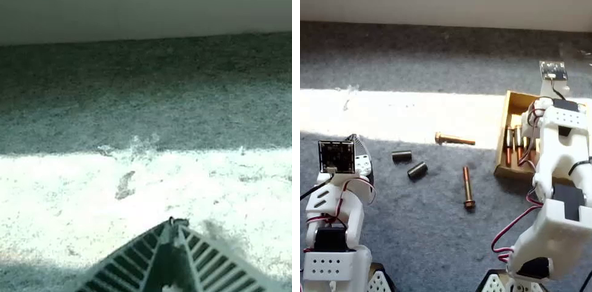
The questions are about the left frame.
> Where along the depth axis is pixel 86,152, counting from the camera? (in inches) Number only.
12.9
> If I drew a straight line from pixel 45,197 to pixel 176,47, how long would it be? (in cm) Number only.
22.1
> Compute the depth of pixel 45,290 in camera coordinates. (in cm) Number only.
24.1
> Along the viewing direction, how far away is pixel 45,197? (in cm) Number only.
29.8
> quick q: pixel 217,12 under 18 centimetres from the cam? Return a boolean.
false
